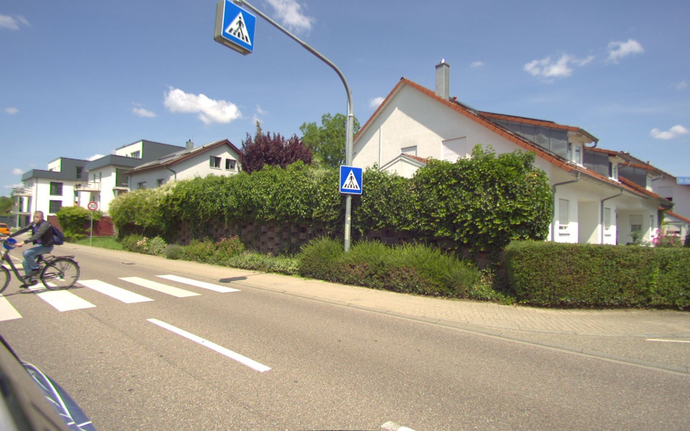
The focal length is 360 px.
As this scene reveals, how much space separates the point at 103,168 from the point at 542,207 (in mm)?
62760

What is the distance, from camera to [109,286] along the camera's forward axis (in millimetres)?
8750

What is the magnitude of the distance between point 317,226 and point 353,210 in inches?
70.4

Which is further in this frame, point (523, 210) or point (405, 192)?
point (405, 192)

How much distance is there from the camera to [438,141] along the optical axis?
50.8 ft

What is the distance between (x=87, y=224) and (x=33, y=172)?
57.0 metres

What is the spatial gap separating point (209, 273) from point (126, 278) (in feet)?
8.16

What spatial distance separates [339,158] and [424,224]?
4419cm

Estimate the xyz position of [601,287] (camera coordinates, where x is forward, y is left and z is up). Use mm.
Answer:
(6787, -4961, -1349)

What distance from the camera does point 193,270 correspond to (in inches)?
497

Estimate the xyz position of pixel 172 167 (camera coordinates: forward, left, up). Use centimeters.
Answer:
(3503, 1633, 446)

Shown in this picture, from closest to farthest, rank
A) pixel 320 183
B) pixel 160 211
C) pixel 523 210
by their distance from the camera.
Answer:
pixel 523 210 < pixel 320 183 < pixel 160 211

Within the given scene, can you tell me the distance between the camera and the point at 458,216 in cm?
847

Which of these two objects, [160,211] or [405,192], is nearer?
[405,192]

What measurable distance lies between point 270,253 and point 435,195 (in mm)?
7172

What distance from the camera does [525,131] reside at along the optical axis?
14.6 m

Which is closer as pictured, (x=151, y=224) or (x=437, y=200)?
(x=437, y=200)

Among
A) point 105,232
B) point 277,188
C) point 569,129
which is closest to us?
point 277,188

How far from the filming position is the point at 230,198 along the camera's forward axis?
1448 cm

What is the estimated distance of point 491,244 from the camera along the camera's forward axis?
818 cm

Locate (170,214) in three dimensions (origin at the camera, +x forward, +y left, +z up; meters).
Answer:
(17.93, 8.48, -0.01)

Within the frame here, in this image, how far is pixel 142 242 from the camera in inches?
754

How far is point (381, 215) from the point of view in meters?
9.89
